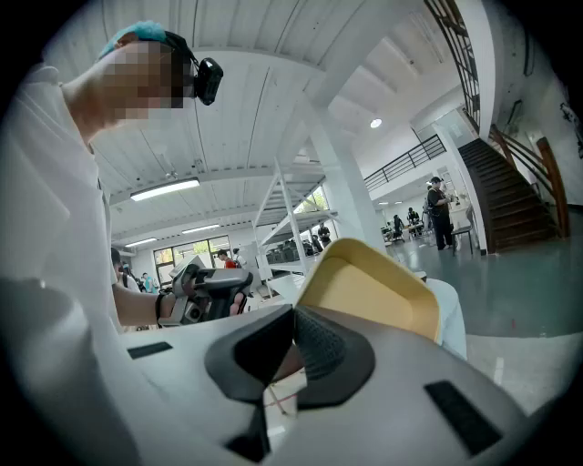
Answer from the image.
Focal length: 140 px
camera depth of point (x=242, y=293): 0.22 meters
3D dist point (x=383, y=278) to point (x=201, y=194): 3.46 meters
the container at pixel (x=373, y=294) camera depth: 0.14 meters
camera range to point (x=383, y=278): 0.14 meters
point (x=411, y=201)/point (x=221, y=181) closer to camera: point (x=221, y=181)
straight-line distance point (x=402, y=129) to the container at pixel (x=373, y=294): 7.19 meters
